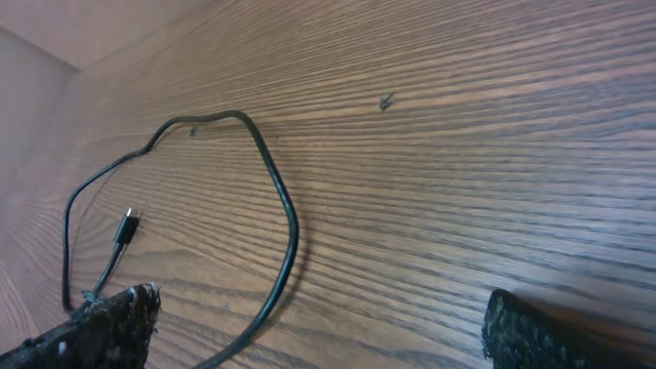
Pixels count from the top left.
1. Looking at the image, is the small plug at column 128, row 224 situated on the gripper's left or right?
left
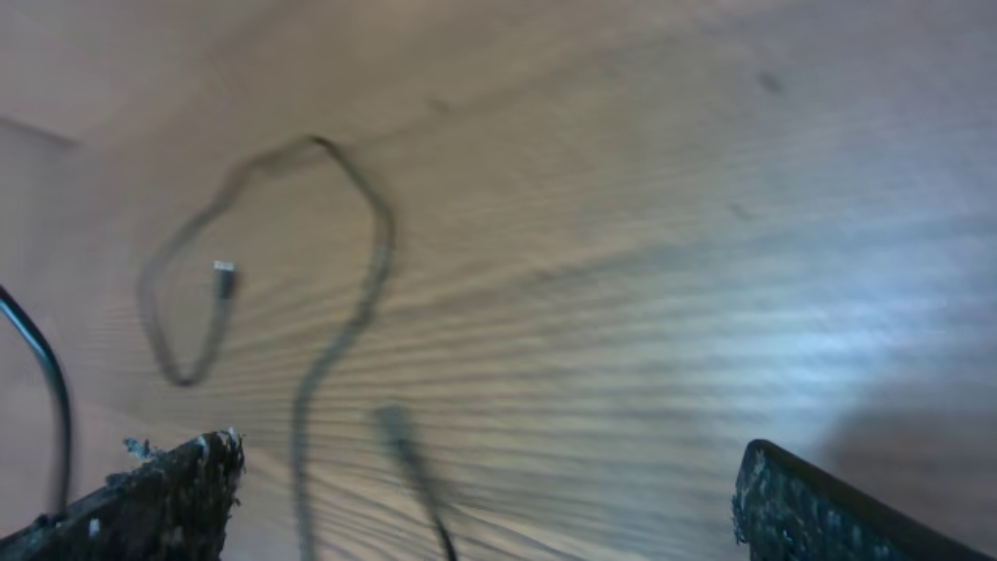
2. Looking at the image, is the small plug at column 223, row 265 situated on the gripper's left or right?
left
